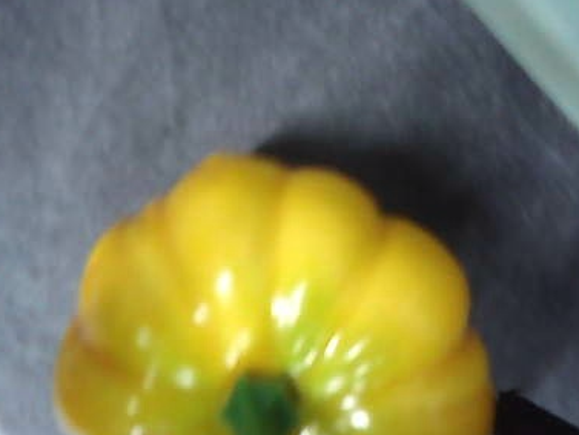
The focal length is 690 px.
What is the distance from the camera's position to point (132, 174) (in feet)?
0.53

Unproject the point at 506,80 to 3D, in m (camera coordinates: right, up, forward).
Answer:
(0.046, 0.029, 0.155)

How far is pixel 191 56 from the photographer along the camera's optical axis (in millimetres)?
158

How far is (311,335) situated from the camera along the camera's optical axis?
4.32 inches

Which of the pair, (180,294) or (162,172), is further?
(162,172)

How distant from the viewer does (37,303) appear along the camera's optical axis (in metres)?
0.17

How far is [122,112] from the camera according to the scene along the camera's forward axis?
16.0cm

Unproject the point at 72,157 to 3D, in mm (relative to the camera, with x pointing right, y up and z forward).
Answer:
(-51, 14, 162)

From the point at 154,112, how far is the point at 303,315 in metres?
0.07

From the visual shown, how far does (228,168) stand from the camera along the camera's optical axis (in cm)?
11.8

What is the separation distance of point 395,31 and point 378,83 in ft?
0.04

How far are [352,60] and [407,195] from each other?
3.2cm

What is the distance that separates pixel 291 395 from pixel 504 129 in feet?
0.26

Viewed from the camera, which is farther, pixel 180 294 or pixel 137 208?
pixel 137 208

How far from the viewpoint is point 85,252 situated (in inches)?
6.47

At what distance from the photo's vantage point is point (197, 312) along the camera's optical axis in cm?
11.1

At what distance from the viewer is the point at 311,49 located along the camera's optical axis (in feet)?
0.51

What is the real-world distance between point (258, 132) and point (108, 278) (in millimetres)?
58

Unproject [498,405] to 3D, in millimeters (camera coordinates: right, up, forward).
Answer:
(36, -33, 122)

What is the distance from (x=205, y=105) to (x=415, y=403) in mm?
84

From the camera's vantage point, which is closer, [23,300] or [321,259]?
[321,259]
